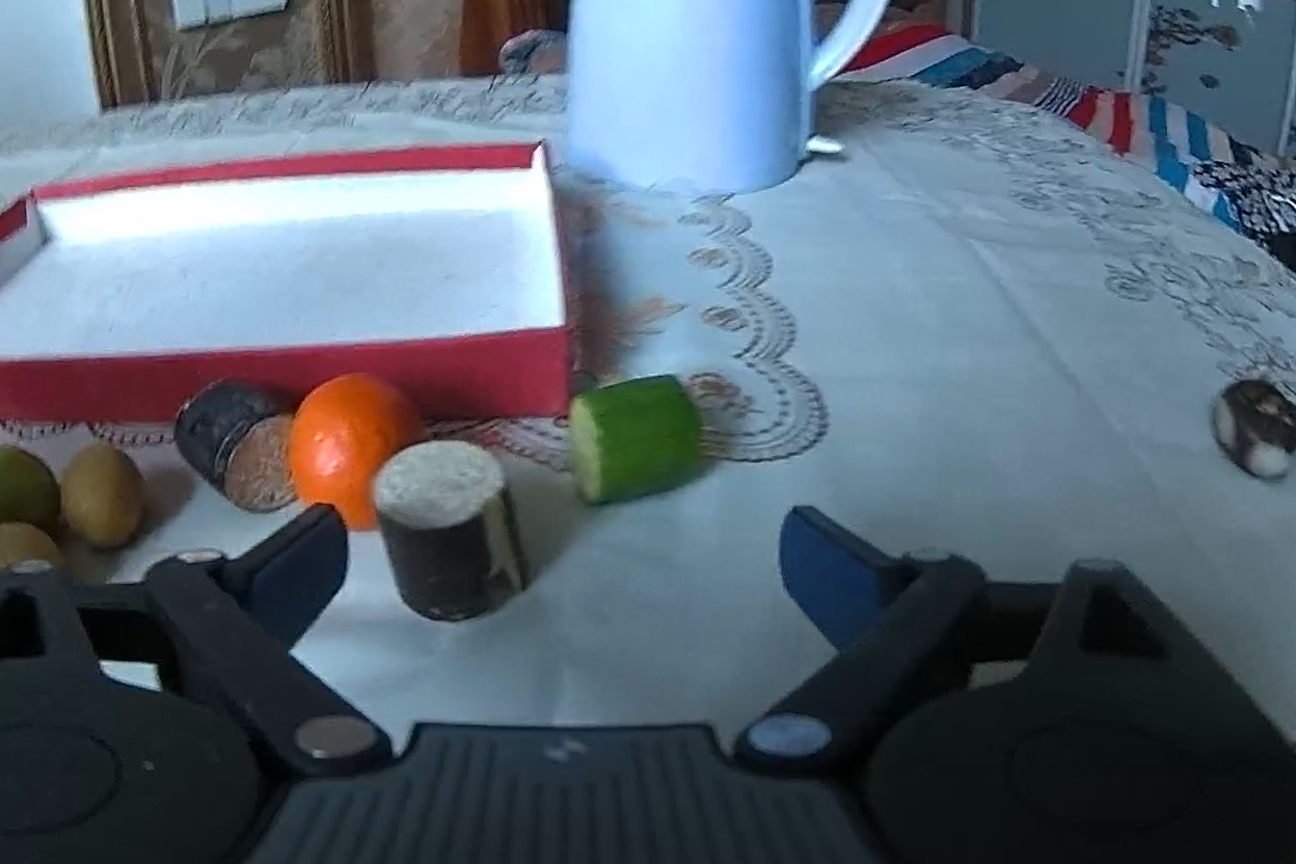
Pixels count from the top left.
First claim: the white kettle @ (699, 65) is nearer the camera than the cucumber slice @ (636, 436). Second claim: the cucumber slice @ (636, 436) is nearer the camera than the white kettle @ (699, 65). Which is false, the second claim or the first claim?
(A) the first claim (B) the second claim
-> A
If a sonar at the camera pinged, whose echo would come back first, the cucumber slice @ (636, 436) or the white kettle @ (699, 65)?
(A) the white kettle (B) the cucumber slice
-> B
